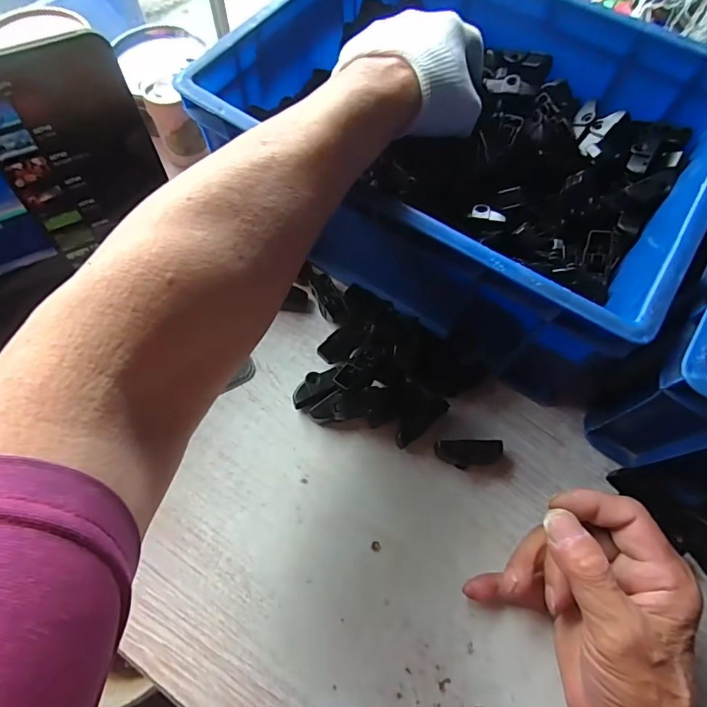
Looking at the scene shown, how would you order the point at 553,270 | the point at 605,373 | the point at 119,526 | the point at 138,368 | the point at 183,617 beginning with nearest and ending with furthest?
1. the point at 119,526
2. the point at 138,368
3. the point at 183,617
4. the point at 553,270
5. the point at 605,373

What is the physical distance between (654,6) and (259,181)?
4.442 ft

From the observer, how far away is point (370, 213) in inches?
11.32

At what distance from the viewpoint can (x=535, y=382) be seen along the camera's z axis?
0.343m

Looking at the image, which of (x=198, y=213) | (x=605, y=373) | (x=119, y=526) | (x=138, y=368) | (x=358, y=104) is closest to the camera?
(x=119, y=526)

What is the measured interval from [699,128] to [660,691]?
1.274 ft

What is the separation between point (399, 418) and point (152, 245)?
209mm

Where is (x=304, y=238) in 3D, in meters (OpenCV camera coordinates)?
(-0.025, -0.059, 0.237)

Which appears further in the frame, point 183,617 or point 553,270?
point 553,270

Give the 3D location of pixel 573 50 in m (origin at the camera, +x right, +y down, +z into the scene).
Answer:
(0.180, -0.248, 0.380)

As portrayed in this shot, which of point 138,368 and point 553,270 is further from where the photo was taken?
point 553,270

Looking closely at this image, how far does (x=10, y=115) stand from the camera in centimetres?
27.9

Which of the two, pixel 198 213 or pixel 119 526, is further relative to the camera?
pixel 198 213

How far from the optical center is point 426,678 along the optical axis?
28.8cm

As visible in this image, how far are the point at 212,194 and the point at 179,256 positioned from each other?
0.035 m

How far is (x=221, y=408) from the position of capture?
0.352 m

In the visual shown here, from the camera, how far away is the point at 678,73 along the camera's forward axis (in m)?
0.353

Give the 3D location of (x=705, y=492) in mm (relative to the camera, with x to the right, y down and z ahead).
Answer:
(228, 90, 305)

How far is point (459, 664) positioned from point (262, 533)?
14.9cm

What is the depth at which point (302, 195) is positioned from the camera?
226 millimetres

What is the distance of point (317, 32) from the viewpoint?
39.1cm

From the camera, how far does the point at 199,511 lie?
12.61 inches

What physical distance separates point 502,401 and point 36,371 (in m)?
0.306
